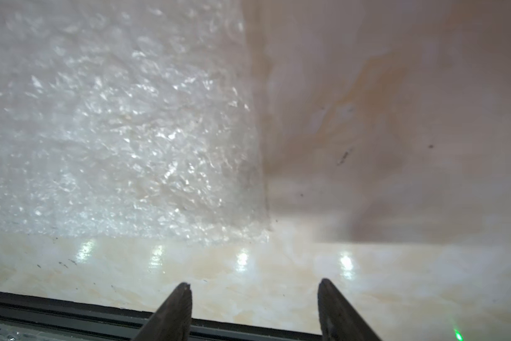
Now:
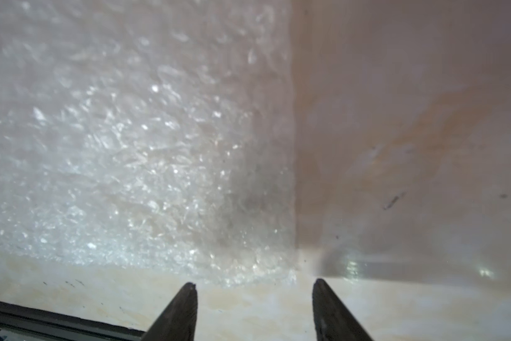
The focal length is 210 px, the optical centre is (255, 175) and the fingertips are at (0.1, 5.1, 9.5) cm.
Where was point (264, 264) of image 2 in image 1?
[240, 224]
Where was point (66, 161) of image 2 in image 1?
[60, 127]
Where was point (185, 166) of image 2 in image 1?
[165, 129]
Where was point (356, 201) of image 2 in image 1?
[313, 158]
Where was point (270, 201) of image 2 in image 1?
[241, 161]
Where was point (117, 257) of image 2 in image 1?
[107, 227]
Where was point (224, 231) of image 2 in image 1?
[202, 192]
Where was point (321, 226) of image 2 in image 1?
[287, 184]
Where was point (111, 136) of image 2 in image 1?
[99, 101]
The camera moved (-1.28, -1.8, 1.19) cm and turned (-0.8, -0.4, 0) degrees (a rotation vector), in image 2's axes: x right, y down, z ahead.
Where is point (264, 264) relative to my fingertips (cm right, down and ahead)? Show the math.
In image 1: (240, 224)
Lens distortion: small
Without the rotation = (240, 224) rotated by (0.8, 0.4, 0) degrees = (242, 221)
Disparity in y = 221 − 264 = -43 px
Pixels from centre = 221 − 175 = 46 px
Depth = (focal length × move down − pixels from centre × move ahead) / disparity = (210 × (-1.8) − 46 × 1.19) / (-43) = (-378 − 54.74) / (-43) = -432.74 / (-43) = 10.1 cm
Right of the camera ≈ 0.4 cm
Down from the camera ≈ 4.0 cm
Offset = (right, down, depth) − fingertips = (0.4, 4.0, 10.1) − (0.1, 5.1, 9.5) = (0.3, -1.1, 0.6) cm
Between the fingers? maybe
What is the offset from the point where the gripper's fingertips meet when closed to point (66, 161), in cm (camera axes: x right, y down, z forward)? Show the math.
In image 1: (60, 127)
Lens distortion: small, but non-square pixels can throw off triangulation
Depth by eye ≈ 10.0 cm
Right of the camera = (x − centre x) × depth / focal length = (66 − 255) × 10.0 / 210 = -9.0 cm
Down from the camera = (y − centre y) × depth / focal length = (161 − 175) × 10.0 / 210 = -0.7 cm
Offset = (right, down, depth) − fingertips = (-9.0, -0.7, 10.0) − (0.1, 5.1, 9.5) = (-9.1, -5.8, 0.5) cm
Between the fingers? no
